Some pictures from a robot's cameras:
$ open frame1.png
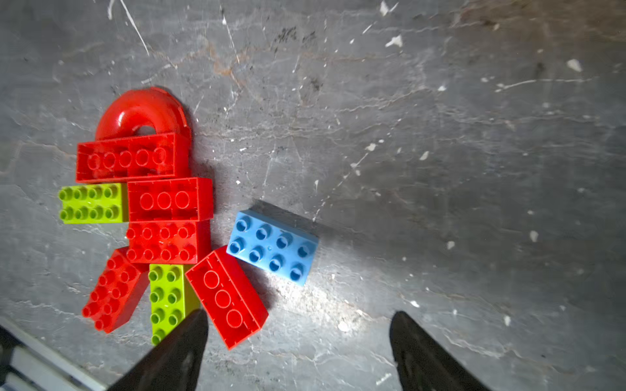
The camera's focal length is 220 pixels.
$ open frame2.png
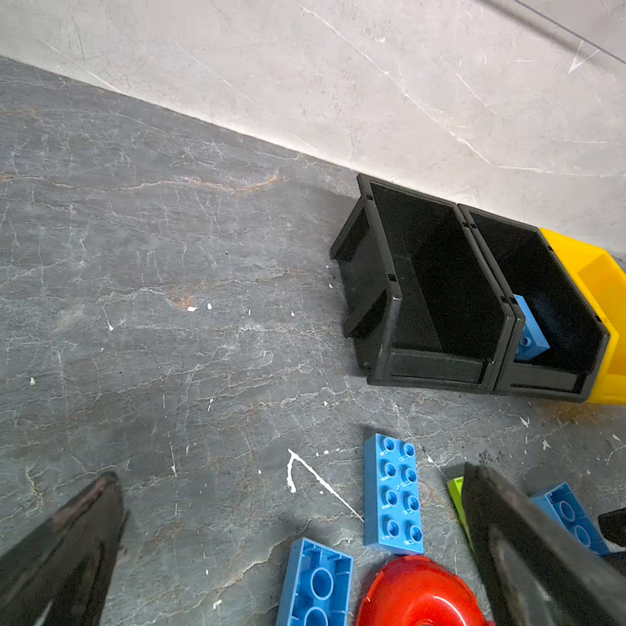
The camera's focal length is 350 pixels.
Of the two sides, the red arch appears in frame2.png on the right.
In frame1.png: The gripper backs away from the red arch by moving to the right.
